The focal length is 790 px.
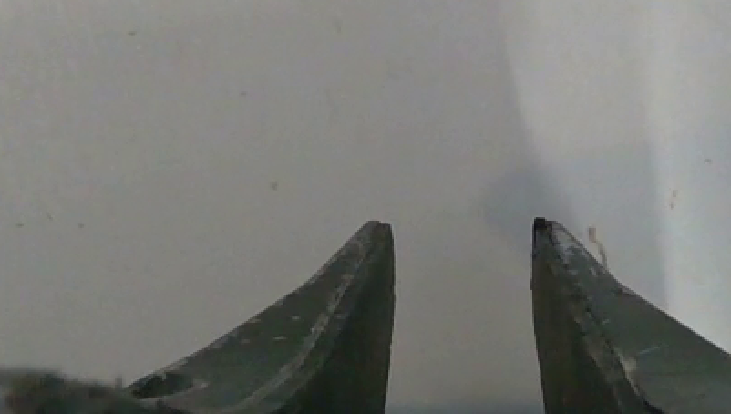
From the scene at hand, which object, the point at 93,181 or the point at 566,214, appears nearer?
the point at 566,214

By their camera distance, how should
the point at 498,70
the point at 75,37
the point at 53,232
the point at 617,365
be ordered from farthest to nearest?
the point at 53,232, the point at 75,37, the point at 498,70, the point at 617,365

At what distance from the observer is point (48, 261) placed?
0.650 ft

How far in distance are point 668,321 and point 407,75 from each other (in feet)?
0.270

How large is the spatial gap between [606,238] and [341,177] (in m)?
0.058

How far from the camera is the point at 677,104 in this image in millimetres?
147

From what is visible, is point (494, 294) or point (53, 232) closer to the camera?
point (494, 294)

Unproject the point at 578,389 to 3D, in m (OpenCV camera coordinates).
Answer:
(0.023, 0.020, 0.084)

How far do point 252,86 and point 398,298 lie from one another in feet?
0.185

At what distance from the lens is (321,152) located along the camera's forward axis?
17.0 centimetres

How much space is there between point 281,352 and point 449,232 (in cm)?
8.8

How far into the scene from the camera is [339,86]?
0.534 ft

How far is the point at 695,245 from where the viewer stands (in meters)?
0.157

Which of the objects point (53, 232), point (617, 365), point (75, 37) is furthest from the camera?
point (53, 232)

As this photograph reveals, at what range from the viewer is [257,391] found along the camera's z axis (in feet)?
0.244

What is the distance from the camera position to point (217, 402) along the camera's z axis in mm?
72

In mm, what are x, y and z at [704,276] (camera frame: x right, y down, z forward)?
(72, 15, 160)

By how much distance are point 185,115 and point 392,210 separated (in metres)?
0.049

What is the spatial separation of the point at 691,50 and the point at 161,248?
0.125 m

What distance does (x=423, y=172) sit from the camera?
0.166 meters

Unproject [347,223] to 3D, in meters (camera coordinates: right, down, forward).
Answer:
(-0.003, 0.003, 0.175)

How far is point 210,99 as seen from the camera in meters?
0.171
